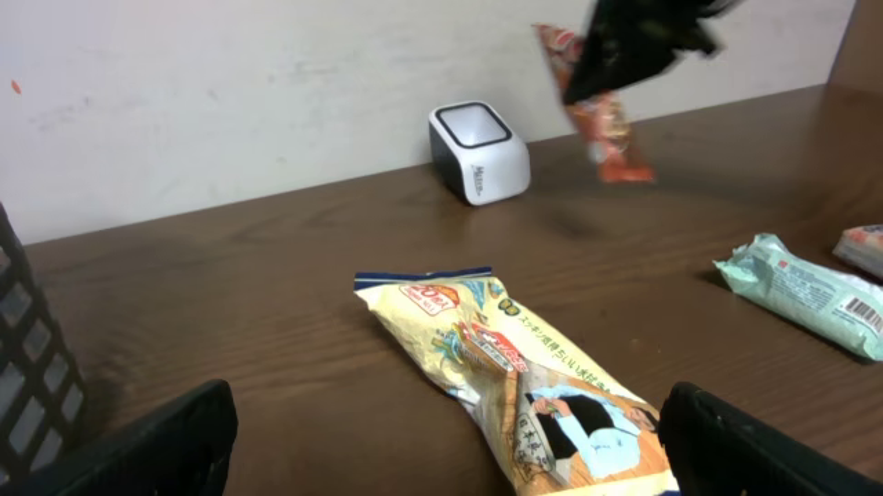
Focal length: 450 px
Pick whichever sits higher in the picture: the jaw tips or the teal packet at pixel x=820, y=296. the teal packet at pixel x=820, y=296
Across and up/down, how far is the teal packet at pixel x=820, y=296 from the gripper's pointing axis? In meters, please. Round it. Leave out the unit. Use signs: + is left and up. -0.26, -0.09
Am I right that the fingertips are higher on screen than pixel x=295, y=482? yes
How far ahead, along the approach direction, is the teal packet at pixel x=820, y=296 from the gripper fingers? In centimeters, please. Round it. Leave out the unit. 19
